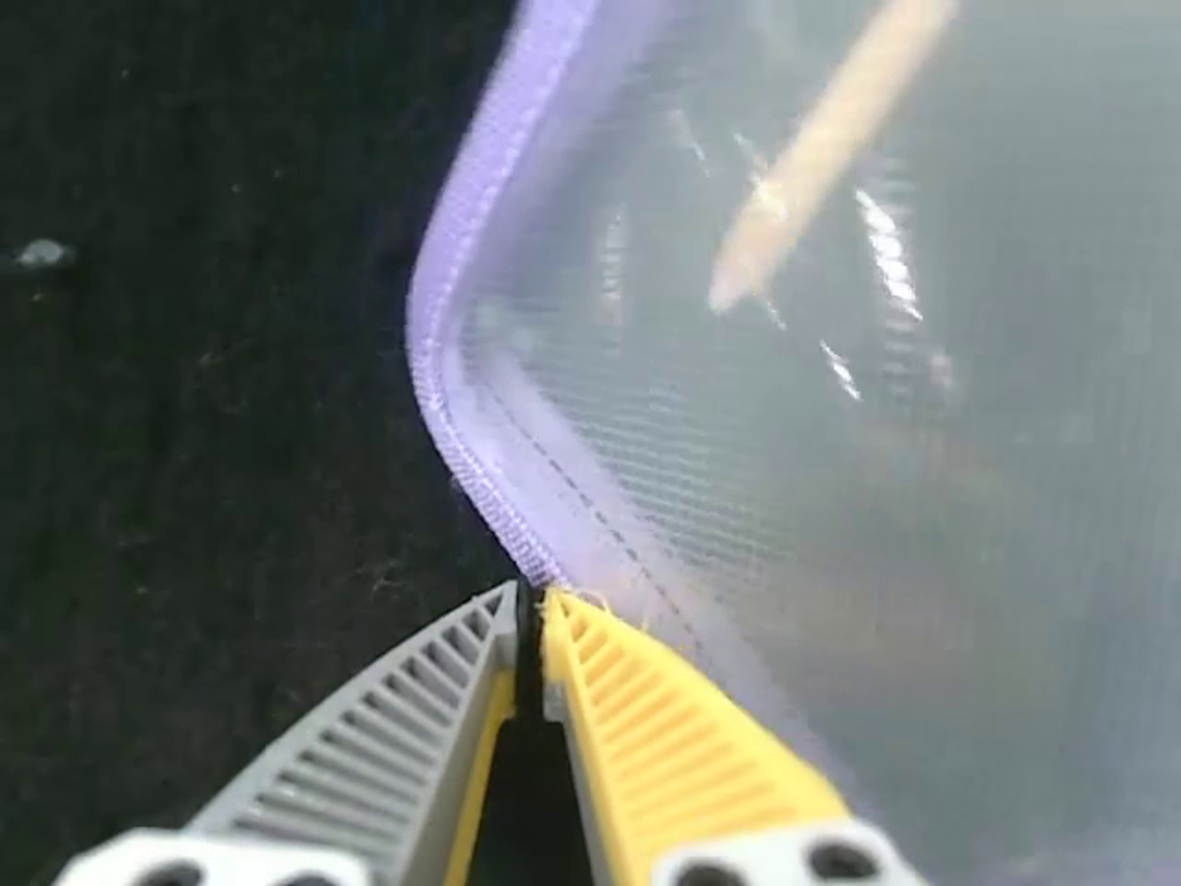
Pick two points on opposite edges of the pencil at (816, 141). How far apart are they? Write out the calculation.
Physical size ≈ 1.1 cm
Edge pixels: (797, 128), (850, 165)
Size in pixels = sqrt((850 - 797)^2 + (165 - 128)^2) = 65 px
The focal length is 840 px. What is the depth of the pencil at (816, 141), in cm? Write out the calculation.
Distance = focal length * physical size / size in pixels = 840 * 1.1 / 65 = 14.2 cm
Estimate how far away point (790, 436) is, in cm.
14.2
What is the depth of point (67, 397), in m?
0.135
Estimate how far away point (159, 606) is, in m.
0.132
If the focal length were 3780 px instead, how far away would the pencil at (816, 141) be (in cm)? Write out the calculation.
Distance = focal length * physical size / size in pixels = 3780 * 1.1 / 65 = 64.0 cm
